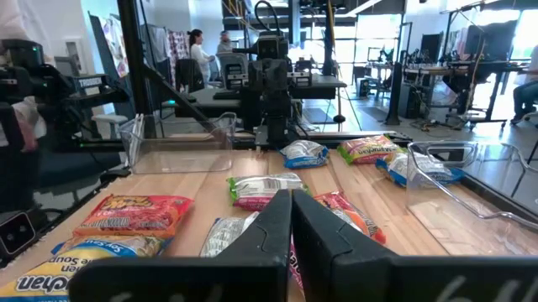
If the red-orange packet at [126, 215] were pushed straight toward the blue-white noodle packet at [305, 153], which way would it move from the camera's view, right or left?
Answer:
right
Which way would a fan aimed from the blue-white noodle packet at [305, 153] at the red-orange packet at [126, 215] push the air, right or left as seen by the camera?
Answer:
left
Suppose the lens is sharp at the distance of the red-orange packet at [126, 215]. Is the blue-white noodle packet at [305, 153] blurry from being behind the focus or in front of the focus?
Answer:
behind the focus
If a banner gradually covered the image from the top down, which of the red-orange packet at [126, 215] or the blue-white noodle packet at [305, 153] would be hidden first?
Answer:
the blue-white noodle packet
